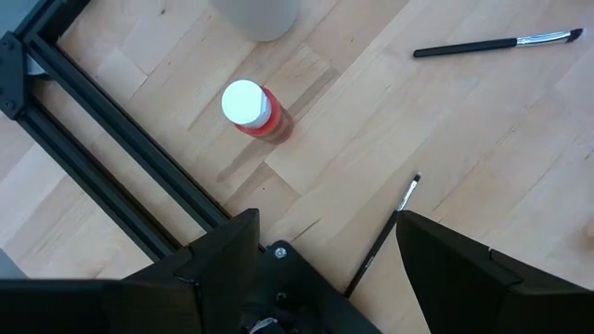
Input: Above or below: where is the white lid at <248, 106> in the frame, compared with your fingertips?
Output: above
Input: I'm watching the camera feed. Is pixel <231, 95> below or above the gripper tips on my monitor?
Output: above
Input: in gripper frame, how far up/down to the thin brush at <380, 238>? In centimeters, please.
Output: down by 9.3
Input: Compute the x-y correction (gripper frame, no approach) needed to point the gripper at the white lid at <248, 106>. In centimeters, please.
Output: left by 4.1, then up by 3.0
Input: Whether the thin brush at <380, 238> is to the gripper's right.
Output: yep
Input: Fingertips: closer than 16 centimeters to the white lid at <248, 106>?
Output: yep
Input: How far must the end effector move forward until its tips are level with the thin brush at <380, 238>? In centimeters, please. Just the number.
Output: 13.4
